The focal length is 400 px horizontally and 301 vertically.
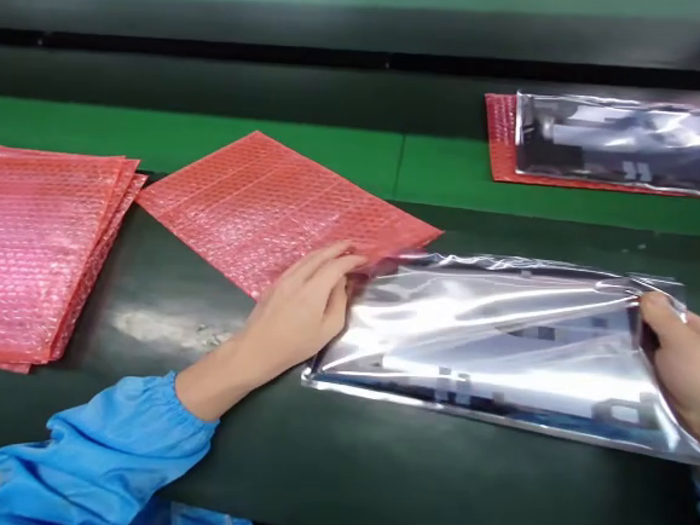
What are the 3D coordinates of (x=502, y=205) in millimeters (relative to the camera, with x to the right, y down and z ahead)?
(160, -83, 470)

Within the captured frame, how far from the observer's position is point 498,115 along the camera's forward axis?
1.746ft

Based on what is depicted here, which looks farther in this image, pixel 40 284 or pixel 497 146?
pixel 497 146

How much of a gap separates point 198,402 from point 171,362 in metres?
0.08

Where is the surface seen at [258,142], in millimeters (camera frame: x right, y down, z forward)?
(-111, -194, 466)

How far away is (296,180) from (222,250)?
0.450 feet

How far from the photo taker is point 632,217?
1.562ft

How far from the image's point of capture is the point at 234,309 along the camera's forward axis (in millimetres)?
391

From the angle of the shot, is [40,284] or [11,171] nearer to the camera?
[40,284]

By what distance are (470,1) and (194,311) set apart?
0.84 meters

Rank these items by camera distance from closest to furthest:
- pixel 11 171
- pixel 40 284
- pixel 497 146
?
pixel 40 284 → pixel 11 171 → pixel 497 146

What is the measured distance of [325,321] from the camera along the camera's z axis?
1.122 ft

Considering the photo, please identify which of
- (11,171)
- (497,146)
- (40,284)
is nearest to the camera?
(40,284)

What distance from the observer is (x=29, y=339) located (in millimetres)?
309

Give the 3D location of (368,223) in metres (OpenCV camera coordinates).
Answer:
(0.017, -0.054, 0.427)

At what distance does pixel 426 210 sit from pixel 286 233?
0.16 meters

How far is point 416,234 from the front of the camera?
0.40 meters

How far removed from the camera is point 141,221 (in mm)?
411

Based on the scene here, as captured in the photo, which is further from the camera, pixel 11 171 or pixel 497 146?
pixel 497 146

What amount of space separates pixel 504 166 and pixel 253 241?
1.019 ft

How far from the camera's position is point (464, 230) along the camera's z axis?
1.489 ft

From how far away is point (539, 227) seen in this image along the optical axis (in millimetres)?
462

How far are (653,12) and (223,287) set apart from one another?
89.2 cm
